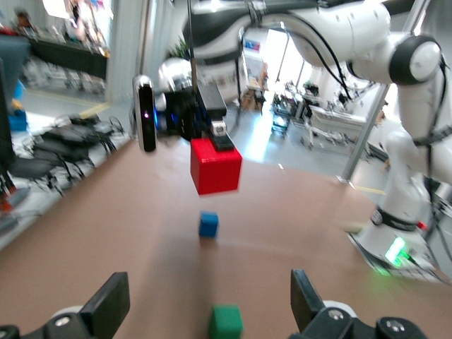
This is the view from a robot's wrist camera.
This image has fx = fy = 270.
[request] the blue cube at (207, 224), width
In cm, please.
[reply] 5.1 cm
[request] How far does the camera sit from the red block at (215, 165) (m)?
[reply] 0.289 m
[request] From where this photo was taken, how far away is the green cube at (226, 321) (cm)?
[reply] 47.9 cm
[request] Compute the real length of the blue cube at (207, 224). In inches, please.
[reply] 3.0 in
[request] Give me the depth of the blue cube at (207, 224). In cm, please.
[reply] 76.7 cm
